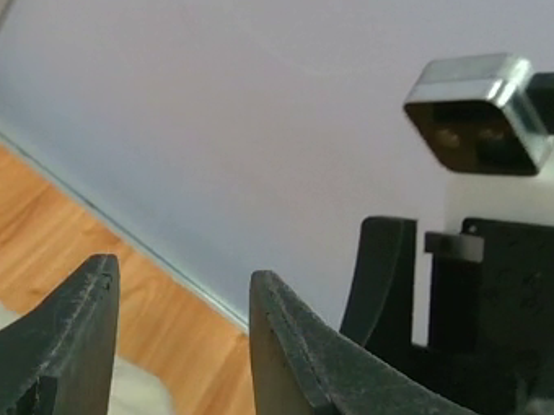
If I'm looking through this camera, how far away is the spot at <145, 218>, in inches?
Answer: 32.1 in
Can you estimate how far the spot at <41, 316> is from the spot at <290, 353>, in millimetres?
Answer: 38 mm
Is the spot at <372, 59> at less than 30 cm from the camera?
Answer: no
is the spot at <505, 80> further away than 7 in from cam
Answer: yes
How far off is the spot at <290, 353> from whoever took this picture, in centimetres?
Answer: 9.4 cm
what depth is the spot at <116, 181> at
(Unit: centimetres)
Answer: 80.9 cm
